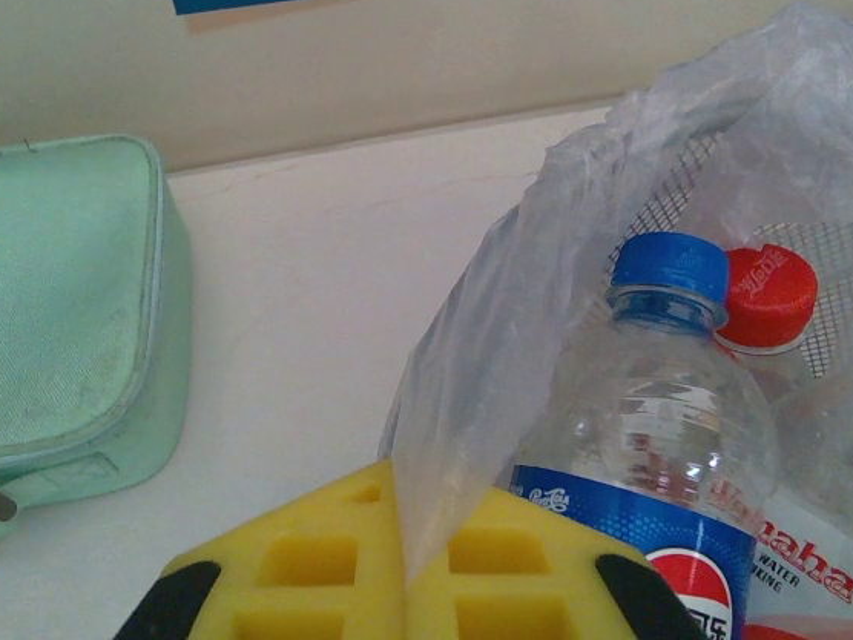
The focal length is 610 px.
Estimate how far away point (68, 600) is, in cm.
32.8
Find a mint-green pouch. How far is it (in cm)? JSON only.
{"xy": [29, 303], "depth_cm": 33.7}
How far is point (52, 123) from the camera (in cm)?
47.2
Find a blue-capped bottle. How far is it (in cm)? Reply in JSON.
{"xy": [658, 441], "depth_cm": 13.8}
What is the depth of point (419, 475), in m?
0.076
